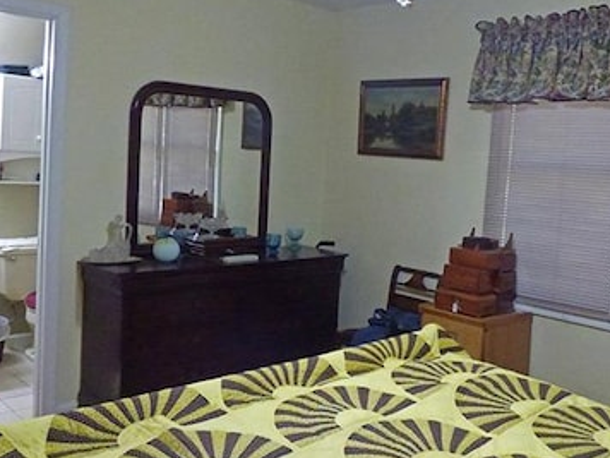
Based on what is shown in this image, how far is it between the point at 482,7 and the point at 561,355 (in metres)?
1.85

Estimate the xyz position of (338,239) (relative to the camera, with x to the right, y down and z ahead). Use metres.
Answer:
(0.22, 0.06, 4.30)

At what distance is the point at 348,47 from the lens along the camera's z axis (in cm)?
420

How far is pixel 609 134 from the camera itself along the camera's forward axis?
303 centimetres

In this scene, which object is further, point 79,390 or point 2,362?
point 2,362

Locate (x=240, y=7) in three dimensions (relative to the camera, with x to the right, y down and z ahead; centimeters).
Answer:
(-37, -127, 373)

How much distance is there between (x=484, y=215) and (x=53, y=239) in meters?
2.20

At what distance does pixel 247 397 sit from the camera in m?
1.93

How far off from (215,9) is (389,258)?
1767 millimetres

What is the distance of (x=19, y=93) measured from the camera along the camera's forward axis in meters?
4.28

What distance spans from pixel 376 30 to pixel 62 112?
194 centimetres

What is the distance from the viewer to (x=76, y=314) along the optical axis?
3.31m

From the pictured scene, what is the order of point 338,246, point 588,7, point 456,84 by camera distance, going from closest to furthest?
point 588,7, point 456,84, point 338,246

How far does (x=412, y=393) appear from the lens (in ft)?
6.77

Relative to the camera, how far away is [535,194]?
3.31m

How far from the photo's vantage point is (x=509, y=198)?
342cm

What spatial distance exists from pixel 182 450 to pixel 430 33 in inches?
113

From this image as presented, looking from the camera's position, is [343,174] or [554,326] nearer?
[554,326]

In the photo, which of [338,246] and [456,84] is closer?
[456,84]

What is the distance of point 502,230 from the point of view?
3.46m

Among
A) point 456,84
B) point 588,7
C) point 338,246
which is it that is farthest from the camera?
point 338,246

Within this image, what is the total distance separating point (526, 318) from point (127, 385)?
77.7 inches

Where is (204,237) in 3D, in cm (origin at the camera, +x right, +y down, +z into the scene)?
(-56, 5, 373)
